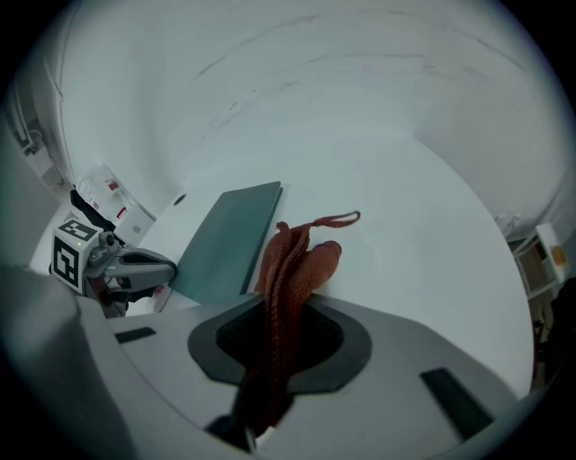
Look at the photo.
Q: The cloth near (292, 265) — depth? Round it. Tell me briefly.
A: The cloth near (292, 265) lies at roughly 0.10 metres from the camera.
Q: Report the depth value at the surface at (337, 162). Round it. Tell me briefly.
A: From the viewpoint of this photo, the surface at (337, 162) is 0.24 metres away.
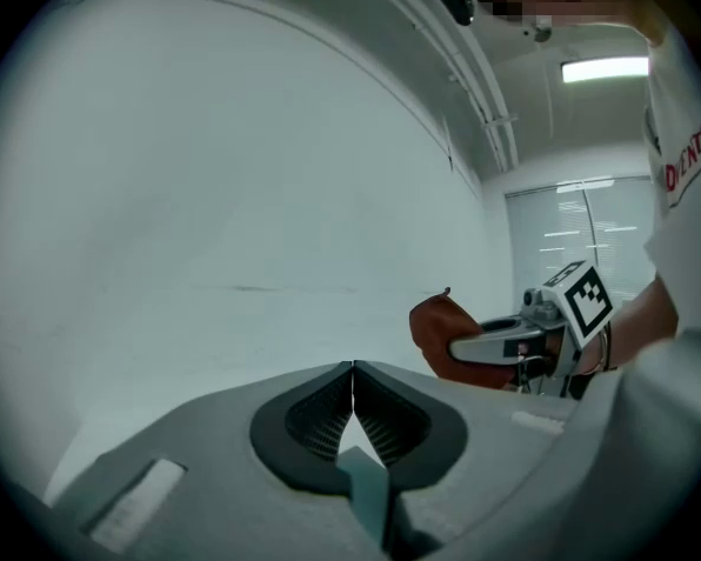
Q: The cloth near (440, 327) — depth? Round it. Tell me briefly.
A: The cloth near (440, 327) lies at roughly 0.19 metres from the camera.
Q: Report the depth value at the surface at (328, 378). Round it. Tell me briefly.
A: From the viewpoint of this photo, the surface at (328, 378) is 0.09 metres away.
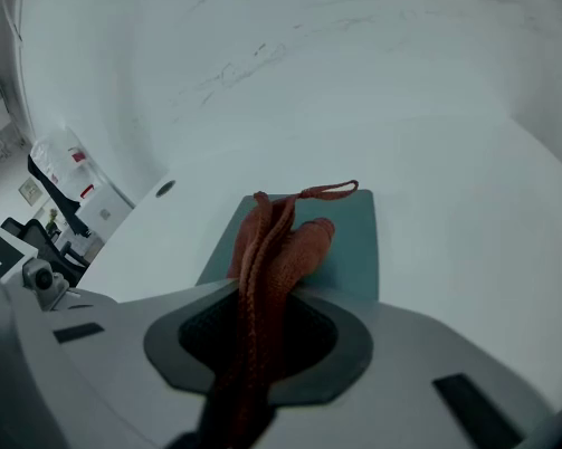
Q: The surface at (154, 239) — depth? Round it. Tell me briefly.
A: The surface at (154, 239) lies at roughly 0.25 metres from the camera.
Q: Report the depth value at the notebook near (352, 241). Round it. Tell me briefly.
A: From the viewpoint of this photo, the notebook near (352, 241) is 0.13 metres away.
